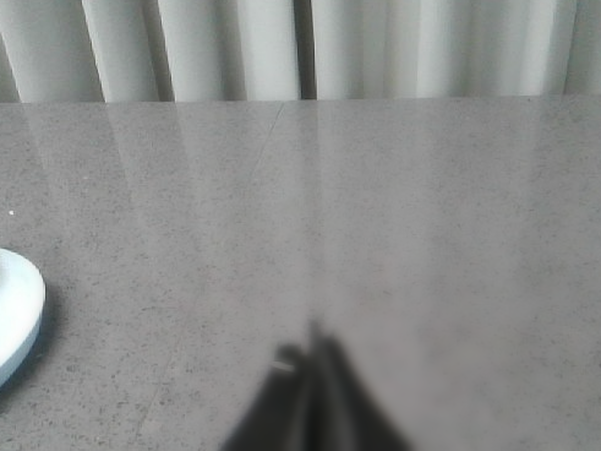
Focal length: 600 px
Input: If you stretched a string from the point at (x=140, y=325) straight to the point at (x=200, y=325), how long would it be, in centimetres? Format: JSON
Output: {"value_cm": 3.8}
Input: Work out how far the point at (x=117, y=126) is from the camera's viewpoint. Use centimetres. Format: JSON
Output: {"value_cm": 66.8}
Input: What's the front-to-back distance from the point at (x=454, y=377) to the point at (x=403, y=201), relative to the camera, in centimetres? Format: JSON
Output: {"value_cm": 16.5}
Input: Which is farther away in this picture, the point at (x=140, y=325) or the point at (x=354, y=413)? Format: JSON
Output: {"value": "point at (x=140, y=325)"}
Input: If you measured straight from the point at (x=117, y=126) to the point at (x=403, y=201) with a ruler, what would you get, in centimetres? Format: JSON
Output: {"value_cm": 35.0}
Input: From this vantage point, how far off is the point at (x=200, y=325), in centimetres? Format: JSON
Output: {"value_cm": 37.1}
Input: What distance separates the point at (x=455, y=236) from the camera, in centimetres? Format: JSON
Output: {"value_cm": 43.8}
